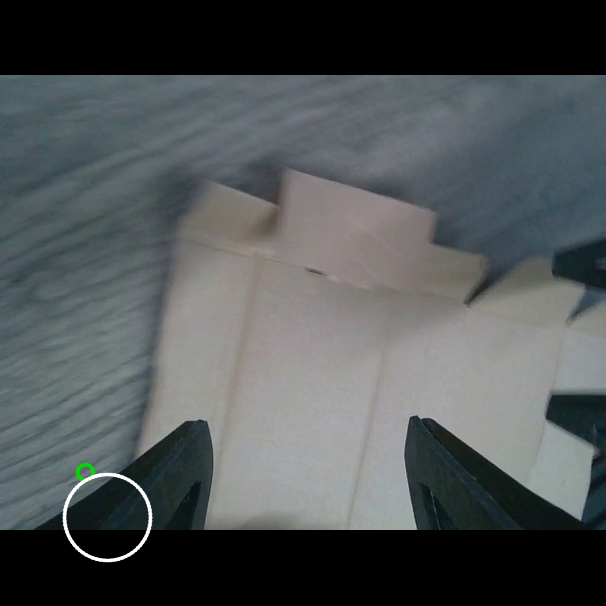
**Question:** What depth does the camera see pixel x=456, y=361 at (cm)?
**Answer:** 25.7

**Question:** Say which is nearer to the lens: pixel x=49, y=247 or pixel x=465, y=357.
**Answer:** pixel x=49, y=247

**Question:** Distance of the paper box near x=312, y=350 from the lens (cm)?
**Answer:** 23.2

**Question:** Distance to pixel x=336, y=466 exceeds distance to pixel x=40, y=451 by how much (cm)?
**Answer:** 4.2

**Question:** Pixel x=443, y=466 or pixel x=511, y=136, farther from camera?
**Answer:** pixel x=511, y=136

